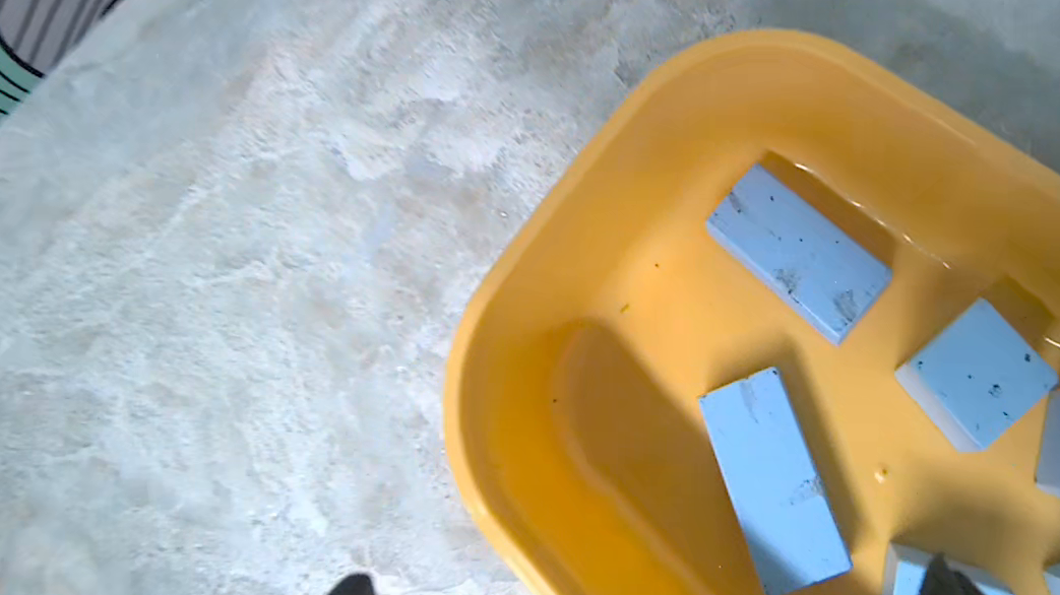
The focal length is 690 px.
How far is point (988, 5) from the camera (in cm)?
26.2
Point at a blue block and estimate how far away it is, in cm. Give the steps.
Position in the image: (770, 230)
Edge pixels: (726, 197), (866, 309)
Size in pixels = √((866 − 726)² + (309 − 197)²) = 179 px
Real size ≈ 5.9 cm
Distance = focal length × real size / size in pixels = 690 × 5.9 / 179 = 22.7 cm
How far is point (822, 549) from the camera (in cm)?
20.8
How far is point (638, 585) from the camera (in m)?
0.205
